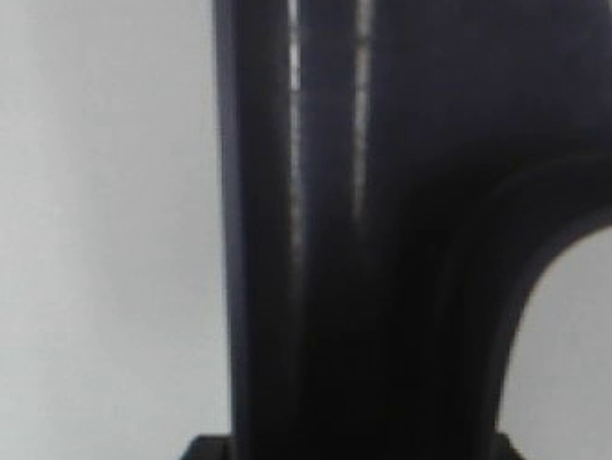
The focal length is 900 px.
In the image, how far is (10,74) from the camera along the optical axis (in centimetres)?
20.9

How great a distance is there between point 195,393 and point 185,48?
0.082 meters

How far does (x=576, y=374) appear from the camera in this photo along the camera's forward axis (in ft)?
0.700

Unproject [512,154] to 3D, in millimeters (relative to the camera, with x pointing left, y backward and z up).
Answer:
(-41, -178, 15)

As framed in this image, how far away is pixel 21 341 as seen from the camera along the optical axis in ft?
0.731

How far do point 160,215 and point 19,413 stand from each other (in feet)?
0.206

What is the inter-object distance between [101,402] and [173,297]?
0.033 metres

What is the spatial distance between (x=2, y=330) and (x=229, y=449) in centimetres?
12.8

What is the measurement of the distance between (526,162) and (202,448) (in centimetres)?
9.7

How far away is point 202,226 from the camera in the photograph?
0.213 m

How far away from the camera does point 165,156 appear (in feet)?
0.690

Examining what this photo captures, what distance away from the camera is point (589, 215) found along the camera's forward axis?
0.623ft

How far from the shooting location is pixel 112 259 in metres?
0.217

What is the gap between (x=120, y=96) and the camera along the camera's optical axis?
20.8cm

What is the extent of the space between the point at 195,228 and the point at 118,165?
2.3 cm

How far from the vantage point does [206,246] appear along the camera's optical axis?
21.4 centimetres

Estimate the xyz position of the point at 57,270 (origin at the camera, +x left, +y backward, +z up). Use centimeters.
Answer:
(5.9, -21.8, -1.0)

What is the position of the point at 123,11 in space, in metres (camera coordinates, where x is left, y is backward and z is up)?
(0.040, -0.204, 0.048)
